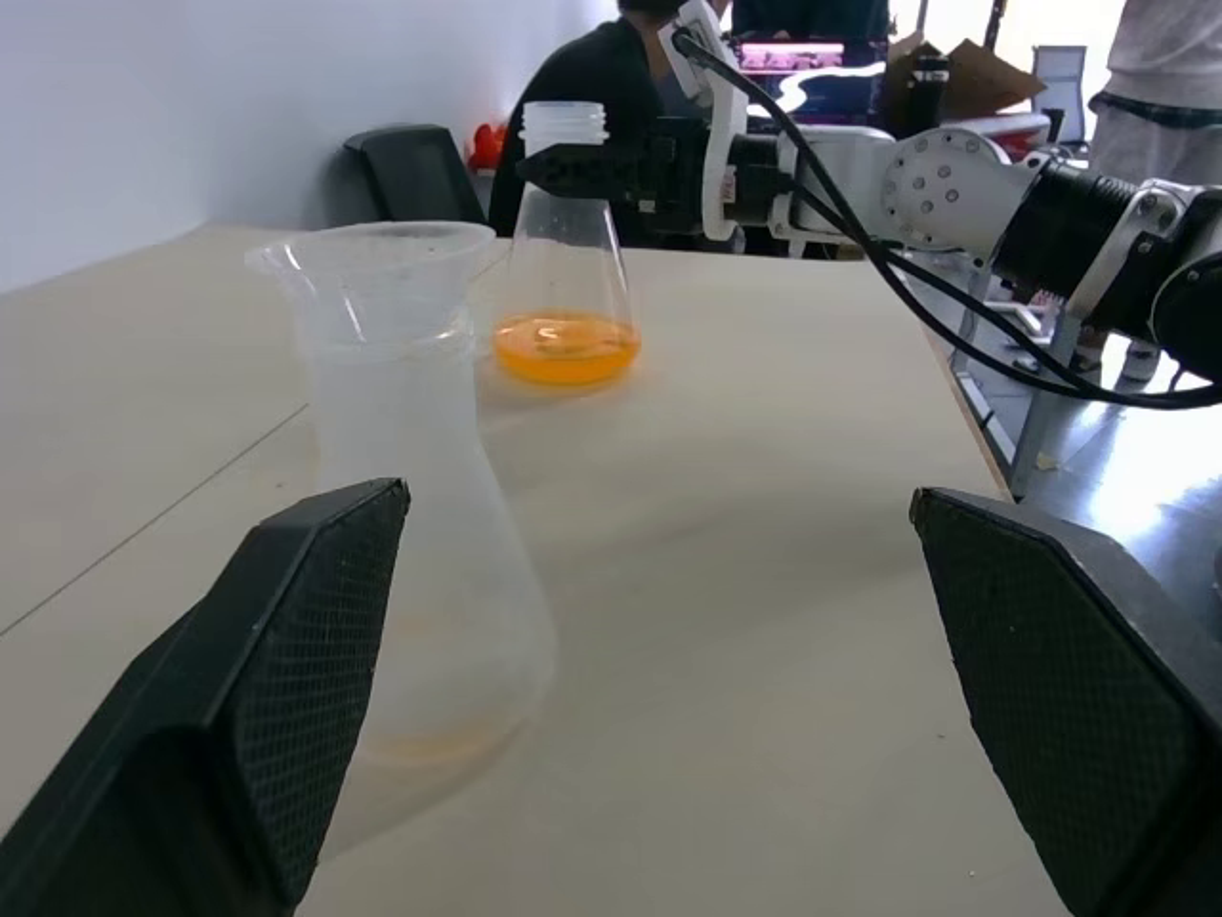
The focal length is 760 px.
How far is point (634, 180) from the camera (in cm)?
36.8
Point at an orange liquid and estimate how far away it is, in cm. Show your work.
Position in the image: (575, 348)
Endpoints: (493, 349), (638, 349)
Size in pixels = 638 - 493 = 145 px
Real size: about 8.7 cm
Depth = focal length * real size / size in pixels = 760 * 8.7 / 145 = 45.6 cm
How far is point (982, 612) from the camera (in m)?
0.084
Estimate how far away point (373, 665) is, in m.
0.087
